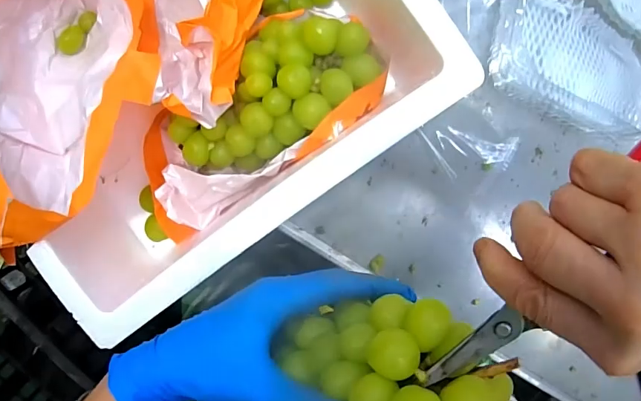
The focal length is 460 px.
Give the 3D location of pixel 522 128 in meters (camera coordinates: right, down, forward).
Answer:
(0.228, -0.085, 0.478)

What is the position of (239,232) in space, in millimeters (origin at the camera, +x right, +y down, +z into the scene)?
(-55, 22, 308)

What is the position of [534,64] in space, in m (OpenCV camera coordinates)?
(0.216, -0.142, 0.414)

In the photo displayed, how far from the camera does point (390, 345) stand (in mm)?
201

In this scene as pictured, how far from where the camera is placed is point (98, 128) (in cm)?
30.4

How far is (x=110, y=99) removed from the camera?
0.310 m

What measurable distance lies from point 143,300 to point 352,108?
21.5 cm

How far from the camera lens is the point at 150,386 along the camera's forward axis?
9.08 inches

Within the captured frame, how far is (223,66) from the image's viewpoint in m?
0.356

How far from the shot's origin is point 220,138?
365 millimetres

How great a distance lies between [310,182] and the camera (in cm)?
30.4

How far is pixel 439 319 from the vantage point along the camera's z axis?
0.211 metres

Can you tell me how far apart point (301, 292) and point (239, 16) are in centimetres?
23.3

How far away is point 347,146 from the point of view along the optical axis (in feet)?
0.990

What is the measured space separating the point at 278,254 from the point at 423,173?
0.887 ft
